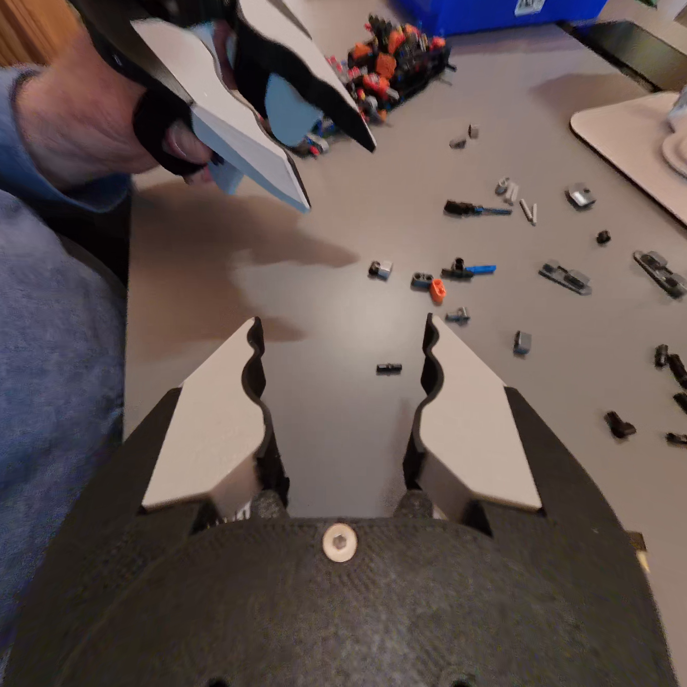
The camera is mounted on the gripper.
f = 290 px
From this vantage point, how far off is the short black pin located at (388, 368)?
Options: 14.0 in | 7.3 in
7.3 in
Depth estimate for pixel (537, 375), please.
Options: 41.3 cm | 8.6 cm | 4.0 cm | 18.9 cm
18.9 cm
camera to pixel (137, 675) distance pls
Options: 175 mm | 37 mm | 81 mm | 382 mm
37 mm
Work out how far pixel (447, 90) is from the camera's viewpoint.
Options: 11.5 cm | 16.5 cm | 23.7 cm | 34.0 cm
34.0 cm
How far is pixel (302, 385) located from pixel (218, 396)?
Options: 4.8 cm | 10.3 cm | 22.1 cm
10.3 cm
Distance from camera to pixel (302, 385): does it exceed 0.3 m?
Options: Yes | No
No
